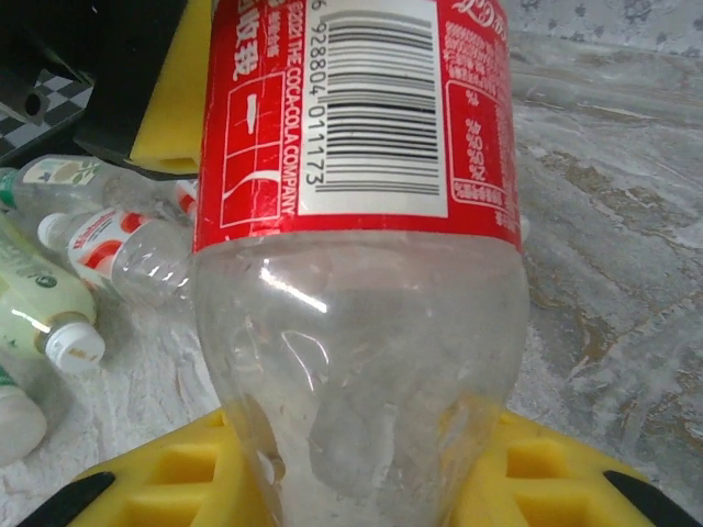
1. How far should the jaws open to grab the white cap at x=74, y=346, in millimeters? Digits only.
34
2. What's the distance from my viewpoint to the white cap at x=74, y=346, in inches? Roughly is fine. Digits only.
11
